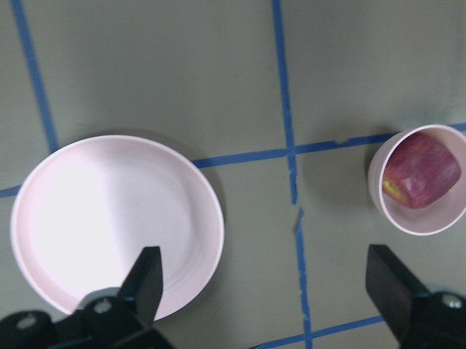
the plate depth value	34.0 cm
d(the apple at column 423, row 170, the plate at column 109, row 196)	31.8 cm
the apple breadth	7.4 cm
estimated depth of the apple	34.7 cm
